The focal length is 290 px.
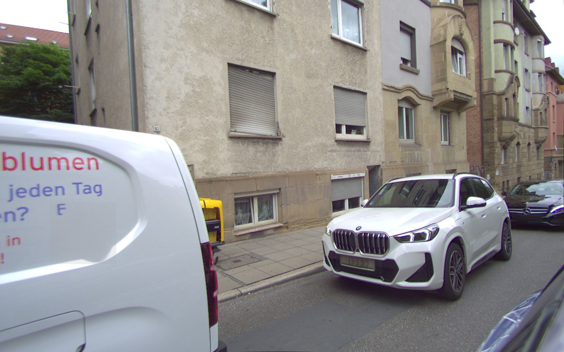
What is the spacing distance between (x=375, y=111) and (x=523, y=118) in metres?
22.1

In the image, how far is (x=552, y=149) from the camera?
34.2m

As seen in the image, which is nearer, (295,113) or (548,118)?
(295,113)

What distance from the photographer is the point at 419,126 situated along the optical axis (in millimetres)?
13243

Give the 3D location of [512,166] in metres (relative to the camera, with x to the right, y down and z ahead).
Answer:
(17.83, -0.46, 22.19)

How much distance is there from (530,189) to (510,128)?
42.1ft

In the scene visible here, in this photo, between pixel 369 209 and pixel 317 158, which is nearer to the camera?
pixel 369 209

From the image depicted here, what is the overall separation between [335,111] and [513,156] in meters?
20.8

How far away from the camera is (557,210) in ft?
26.5

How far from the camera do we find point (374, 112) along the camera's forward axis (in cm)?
1072

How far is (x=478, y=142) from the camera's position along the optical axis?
67.8 ft

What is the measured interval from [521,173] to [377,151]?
20.8m

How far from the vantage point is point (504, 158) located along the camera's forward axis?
22198mm

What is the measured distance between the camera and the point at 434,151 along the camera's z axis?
13836 mm

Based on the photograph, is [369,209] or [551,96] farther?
[551,96]

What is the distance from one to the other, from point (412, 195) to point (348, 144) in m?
3.99

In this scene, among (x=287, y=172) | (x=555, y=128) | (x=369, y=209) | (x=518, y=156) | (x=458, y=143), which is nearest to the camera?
(x=369, y=209)

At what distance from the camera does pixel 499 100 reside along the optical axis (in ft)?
66.0

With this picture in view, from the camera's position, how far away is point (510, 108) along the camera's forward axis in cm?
2032

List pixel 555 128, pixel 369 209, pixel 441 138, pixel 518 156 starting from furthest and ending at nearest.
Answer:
pixel 555 128 > pixel 518 156 > pixel 441 138 > pixel 369 209

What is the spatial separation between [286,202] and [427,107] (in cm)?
950

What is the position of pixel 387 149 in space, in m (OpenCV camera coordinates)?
(4.25, -0.88, 11.30)

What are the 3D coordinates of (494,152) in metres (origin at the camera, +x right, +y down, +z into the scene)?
(14.78, -1.33, 19.94)
